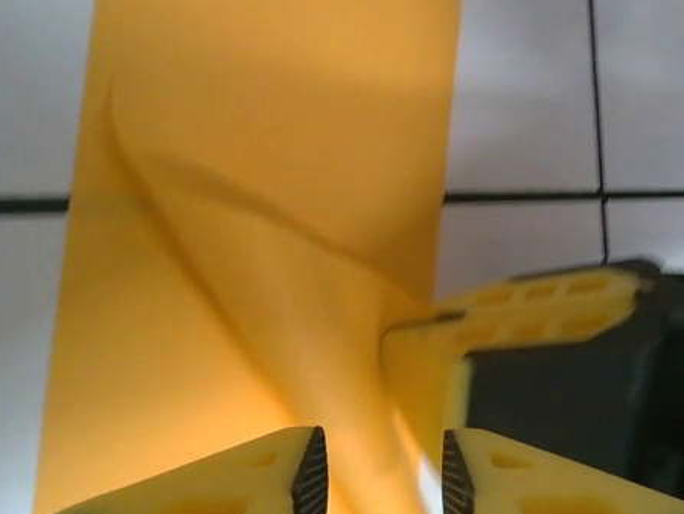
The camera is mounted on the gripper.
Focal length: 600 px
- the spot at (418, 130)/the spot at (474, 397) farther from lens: The spot at (418, 130).
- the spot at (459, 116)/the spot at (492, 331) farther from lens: The spot at (459, 116).
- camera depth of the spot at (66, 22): 0.123 m.
